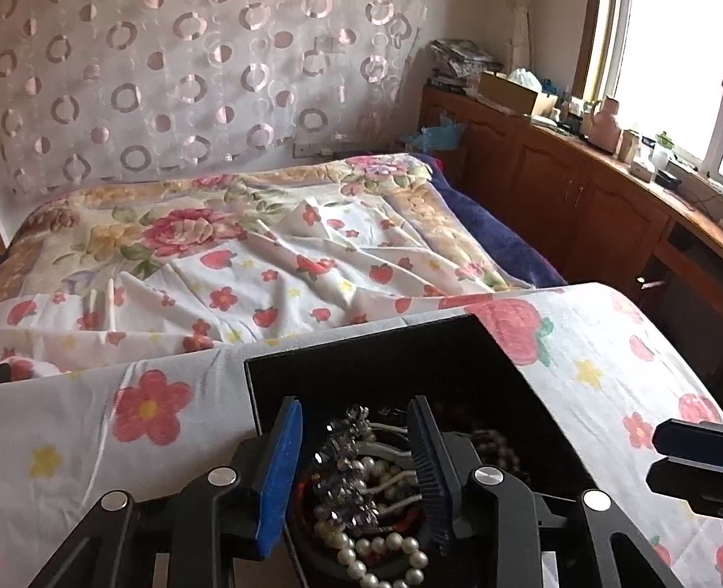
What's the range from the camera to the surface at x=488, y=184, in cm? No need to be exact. About 165 centimetres from the camera.
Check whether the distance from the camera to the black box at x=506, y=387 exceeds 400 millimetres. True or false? False.
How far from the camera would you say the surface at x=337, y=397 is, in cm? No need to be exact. The depth is 19 centimetres.
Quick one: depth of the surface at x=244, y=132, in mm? The depth is 1676 millimetres.
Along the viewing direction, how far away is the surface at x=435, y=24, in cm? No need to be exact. About 164 centimetres.
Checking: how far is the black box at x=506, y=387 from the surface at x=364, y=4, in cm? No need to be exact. 196 centimetres
